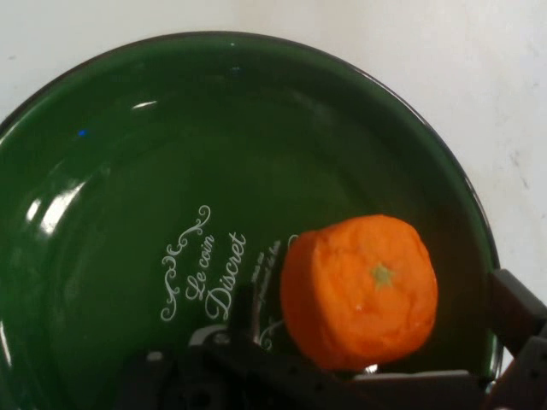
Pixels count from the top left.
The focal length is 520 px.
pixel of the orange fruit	(359, 291)
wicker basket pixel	Not in this picture
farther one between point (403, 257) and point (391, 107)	Point (391, 107)
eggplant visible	No
